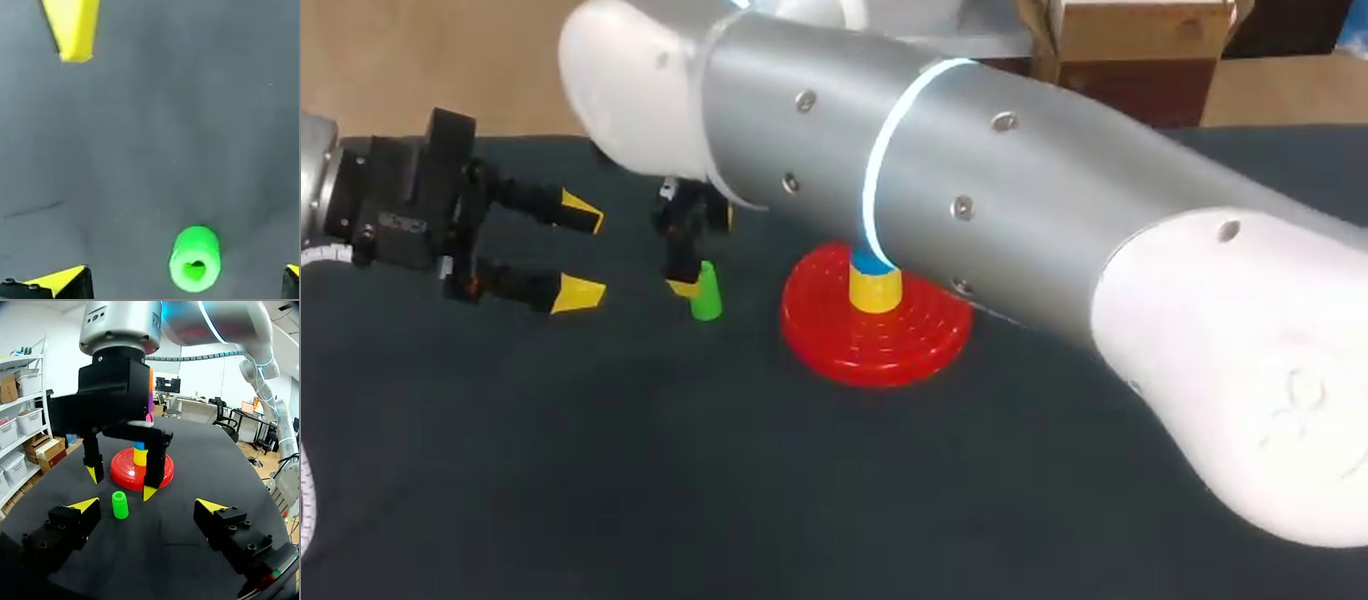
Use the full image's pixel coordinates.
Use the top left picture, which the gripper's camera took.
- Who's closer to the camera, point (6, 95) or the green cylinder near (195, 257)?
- the green cylinder near (195, 257)
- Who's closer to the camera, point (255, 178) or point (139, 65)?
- point (255, 178)
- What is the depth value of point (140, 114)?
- around 17.5 centimetres
